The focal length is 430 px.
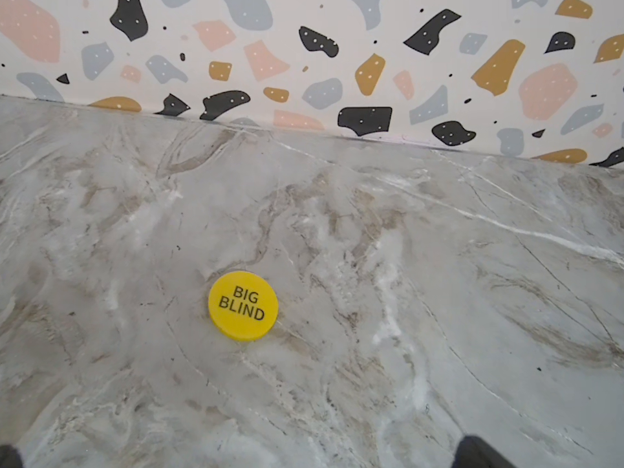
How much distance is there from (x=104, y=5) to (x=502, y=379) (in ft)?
1.365

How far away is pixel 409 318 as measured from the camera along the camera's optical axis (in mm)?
346

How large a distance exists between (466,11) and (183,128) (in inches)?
10.62

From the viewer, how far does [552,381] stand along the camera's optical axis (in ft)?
1.147

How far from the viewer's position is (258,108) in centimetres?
44.5

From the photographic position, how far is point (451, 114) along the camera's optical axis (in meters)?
0.487

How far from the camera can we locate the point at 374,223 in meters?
0.393

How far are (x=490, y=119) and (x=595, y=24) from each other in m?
0.110

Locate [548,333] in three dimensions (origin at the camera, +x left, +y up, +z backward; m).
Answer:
(-0.177, -0.071, -0.375)

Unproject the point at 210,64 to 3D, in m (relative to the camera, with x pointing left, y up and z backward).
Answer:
(0.099, 0.150, -0.399)

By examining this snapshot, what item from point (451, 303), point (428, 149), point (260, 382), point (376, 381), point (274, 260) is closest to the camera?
point (260, 382)

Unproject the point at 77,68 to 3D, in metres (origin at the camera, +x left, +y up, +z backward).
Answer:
(0.225, 0.149, -0.379)

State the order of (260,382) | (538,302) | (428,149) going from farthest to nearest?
1. (428,149)
2. (538,302)
3. (260,382)

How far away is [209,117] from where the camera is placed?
443 mm

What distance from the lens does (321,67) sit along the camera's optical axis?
422 mm

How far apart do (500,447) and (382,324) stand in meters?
0.099

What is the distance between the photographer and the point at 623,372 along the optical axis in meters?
0.372

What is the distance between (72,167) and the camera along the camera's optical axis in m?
0.338

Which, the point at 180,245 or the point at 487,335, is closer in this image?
the point at 180,245

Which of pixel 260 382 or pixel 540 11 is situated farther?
pixel 540 11

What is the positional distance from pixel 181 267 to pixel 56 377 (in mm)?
108

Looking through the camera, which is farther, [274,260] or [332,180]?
[332,180]

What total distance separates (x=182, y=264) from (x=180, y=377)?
81 mm
